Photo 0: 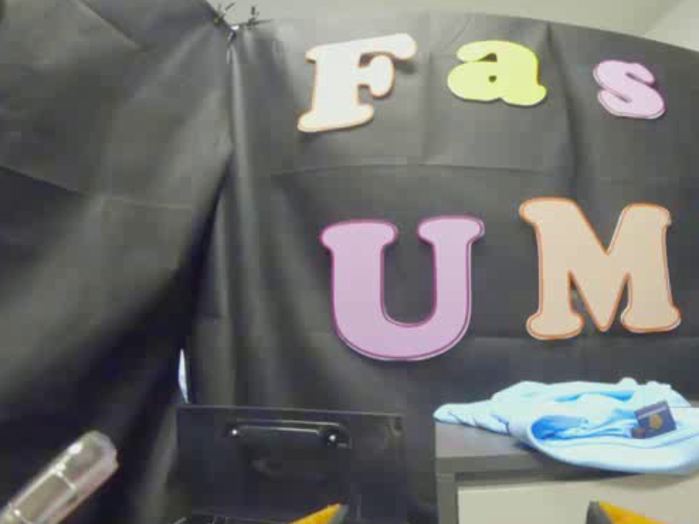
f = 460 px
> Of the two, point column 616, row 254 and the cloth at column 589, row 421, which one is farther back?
Point column 616, row 254.
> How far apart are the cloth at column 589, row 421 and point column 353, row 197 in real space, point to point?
66.6 cm.
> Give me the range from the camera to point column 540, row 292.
76.6 cm.
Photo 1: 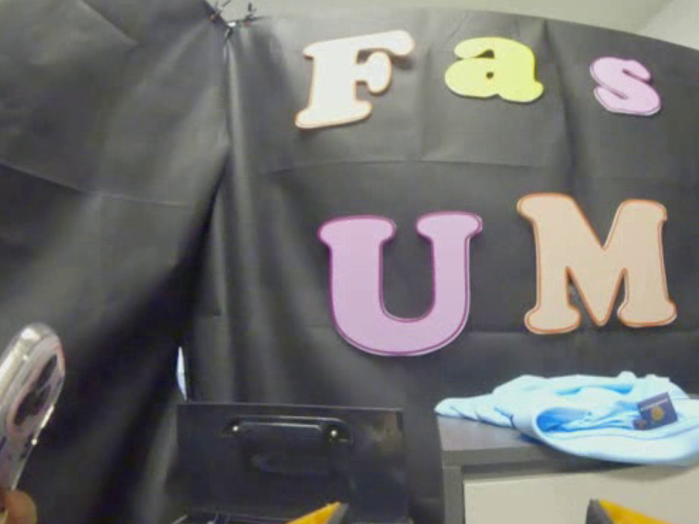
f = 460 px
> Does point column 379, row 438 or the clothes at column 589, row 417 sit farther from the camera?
Point column 379, row 438.
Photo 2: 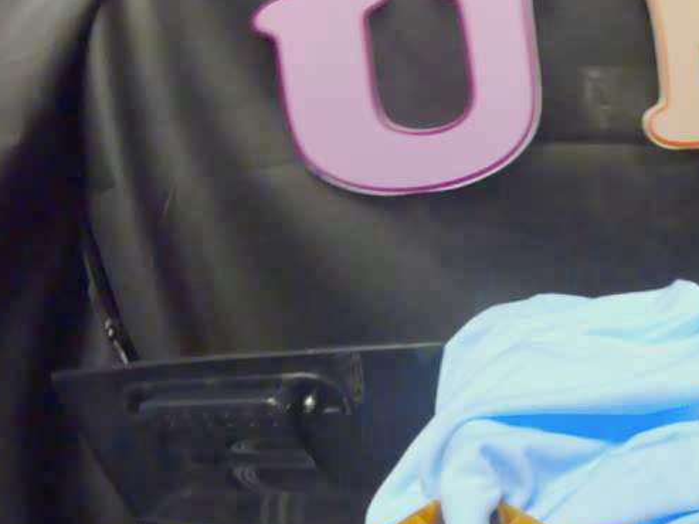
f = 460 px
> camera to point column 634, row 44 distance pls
34.9 cm.
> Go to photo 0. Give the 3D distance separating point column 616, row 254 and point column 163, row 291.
81.2 cm.
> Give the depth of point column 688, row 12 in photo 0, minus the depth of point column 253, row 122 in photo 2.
97.9 cm.
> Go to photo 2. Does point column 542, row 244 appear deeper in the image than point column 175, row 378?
Yes.
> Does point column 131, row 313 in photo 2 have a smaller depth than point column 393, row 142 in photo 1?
Yes.
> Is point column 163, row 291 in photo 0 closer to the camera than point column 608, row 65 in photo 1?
Yes.
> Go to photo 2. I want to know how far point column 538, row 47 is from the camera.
37.5 cm.
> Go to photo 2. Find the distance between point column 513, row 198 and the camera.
43.1 cm.
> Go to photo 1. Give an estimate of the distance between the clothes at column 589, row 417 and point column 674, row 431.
7.0 cm.
